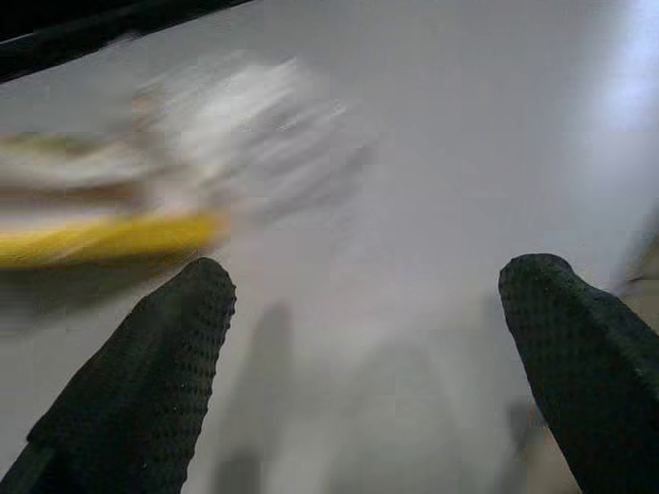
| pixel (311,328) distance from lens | 14.3 cm |
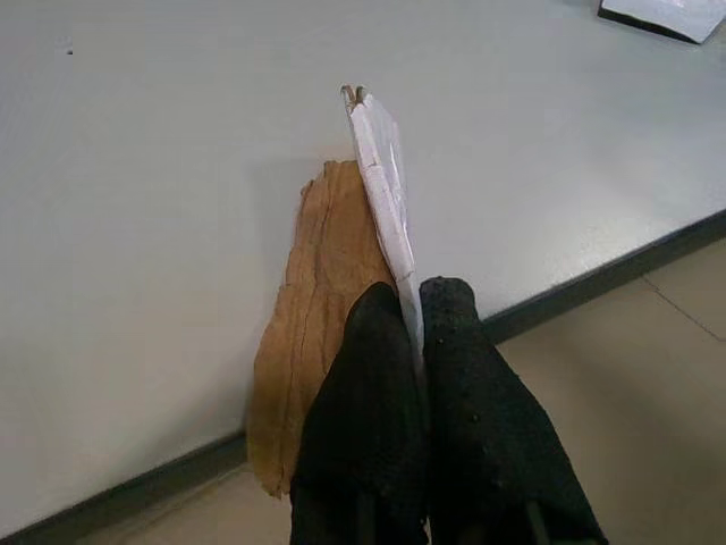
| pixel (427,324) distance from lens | 7.9 cm |
